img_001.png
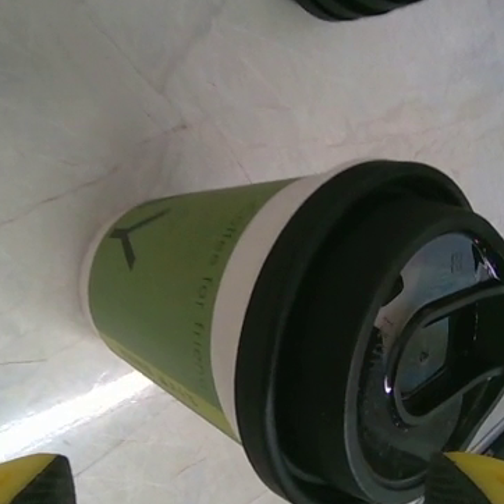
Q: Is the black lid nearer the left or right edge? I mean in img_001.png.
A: right
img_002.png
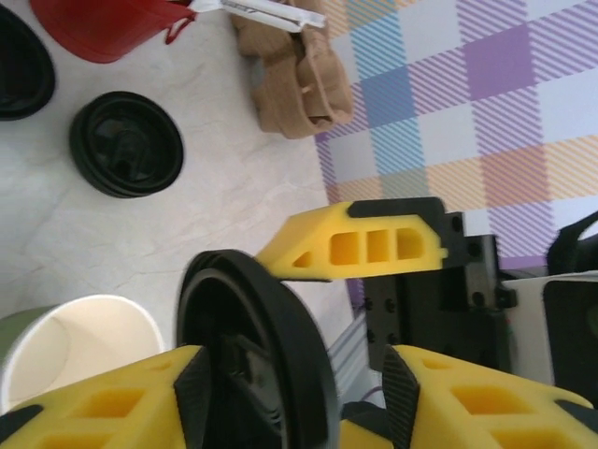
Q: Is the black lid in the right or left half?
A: left
